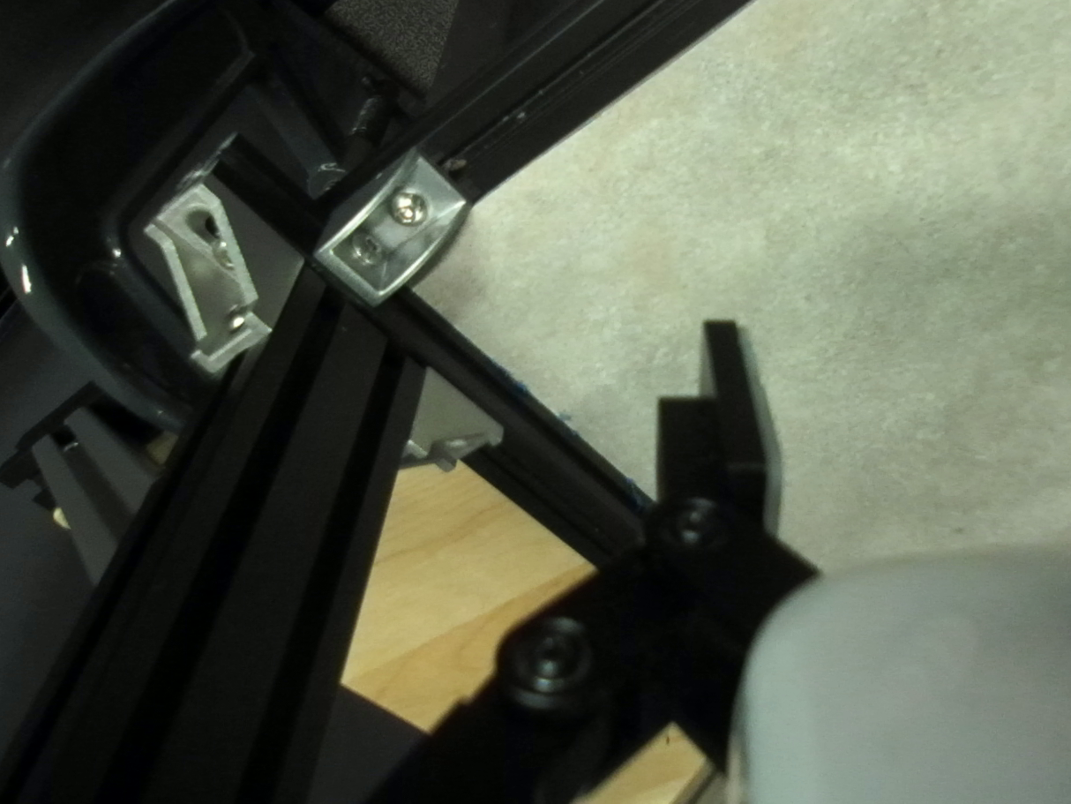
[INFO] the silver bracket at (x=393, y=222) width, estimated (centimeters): 2.3
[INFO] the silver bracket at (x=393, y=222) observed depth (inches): 8.9
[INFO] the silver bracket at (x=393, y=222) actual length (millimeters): 34
